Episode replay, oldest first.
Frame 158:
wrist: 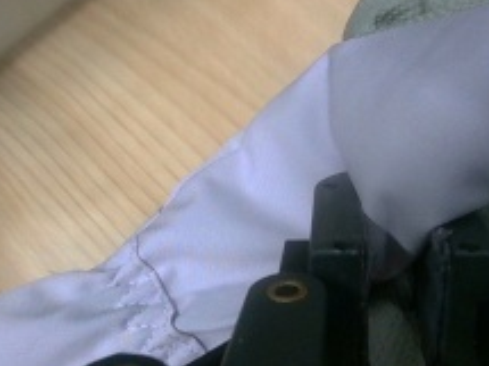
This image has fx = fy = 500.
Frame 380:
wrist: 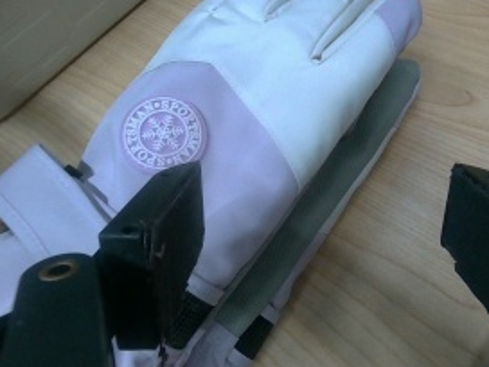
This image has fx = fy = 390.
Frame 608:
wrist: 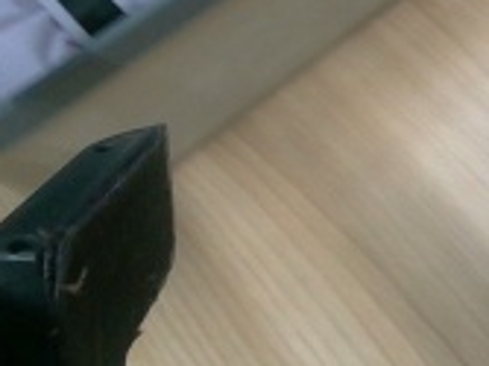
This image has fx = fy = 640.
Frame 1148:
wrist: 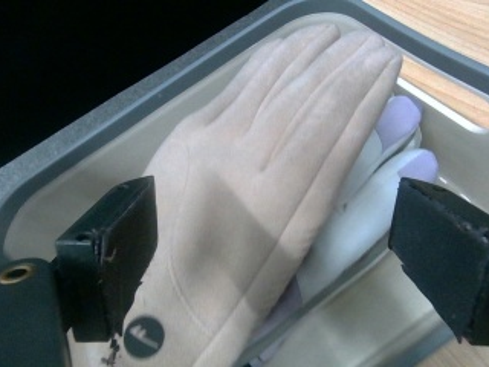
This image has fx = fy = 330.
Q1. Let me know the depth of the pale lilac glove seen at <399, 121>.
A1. 18.0 cm

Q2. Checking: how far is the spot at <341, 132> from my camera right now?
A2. 13.3 cm

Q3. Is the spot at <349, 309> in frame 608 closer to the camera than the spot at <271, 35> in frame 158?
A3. nope

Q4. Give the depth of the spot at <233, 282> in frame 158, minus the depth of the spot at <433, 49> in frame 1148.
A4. -3.8 cm

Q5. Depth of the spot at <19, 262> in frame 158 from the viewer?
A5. 19.3 cm

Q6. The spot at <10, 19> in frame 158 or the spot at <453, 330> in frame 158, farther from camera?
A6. the spot at <10, 19> in frame 158

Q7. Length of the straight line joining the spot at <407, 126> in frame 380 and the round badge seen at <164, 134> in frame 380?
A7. 12.6 cm

